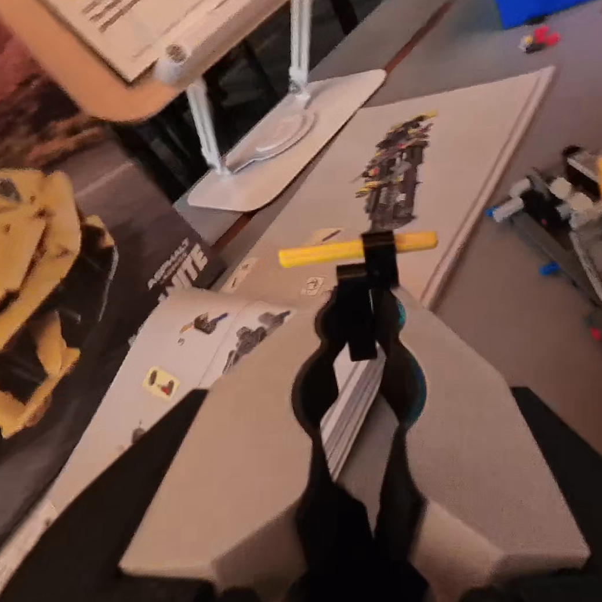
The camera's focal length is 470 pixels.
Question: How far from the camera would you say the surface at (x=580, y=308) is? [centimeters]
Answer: It's 20 cm away.

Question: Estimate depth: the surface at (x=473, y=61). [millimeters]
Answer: Approximately 432 mm.

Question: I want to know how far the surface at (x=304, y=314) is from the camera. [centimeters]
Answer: Depth: 12 cm.

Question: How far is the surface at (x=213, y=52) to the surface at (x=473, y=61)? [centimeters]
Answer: Looks like 23 cm.

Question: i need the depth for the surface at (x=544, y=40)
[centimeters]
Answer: Approximately 39 cm.

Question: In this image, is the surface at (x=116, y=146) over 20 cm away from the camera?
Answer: yes

